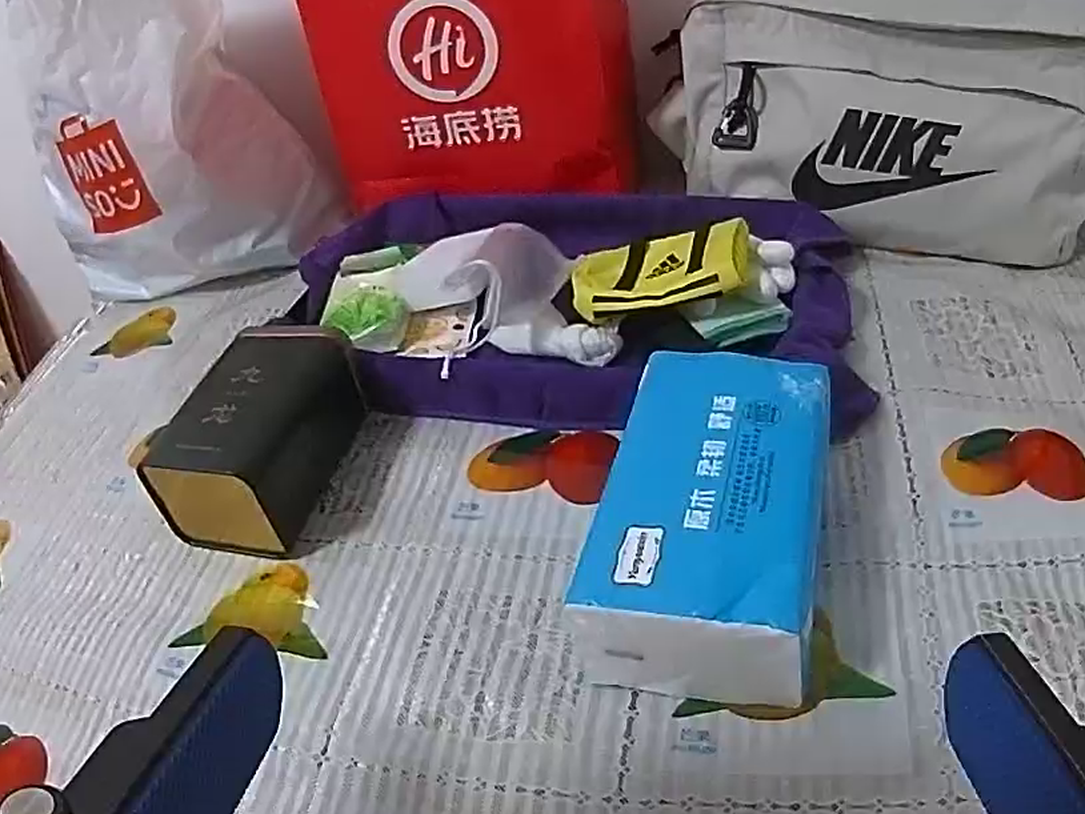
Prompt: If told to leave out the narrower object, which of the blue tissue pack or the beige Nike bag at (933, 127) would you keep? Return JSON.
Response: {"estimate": "the beige Nike bag"}

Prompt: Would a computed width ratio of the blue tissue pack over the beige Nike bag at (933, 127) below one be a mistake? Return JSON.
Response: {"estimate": "no"}

